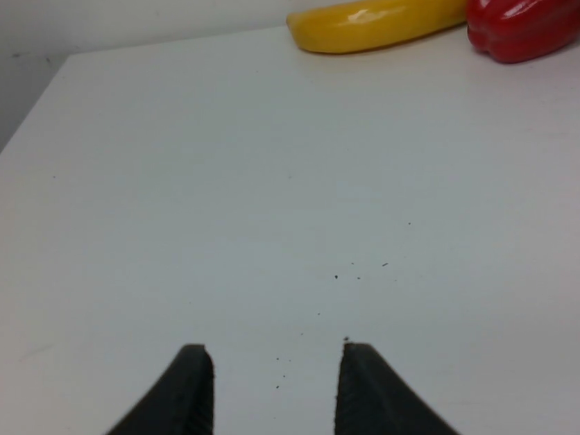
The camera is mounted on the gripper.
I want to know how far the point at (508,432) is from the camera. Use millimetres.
Around 243 millimeters
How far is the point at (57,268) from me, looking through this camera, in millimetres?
Around 352 millimeters
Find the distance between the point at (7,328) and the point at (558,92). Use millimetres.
Around 355 millimeters
